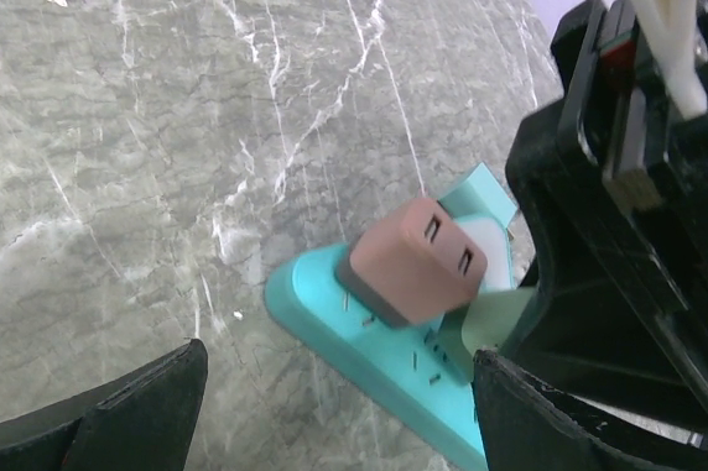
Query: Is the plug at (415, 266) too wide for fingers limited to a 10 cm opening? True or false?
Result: False.
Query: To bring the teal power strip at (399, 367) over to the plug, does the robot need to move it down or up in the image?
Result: up
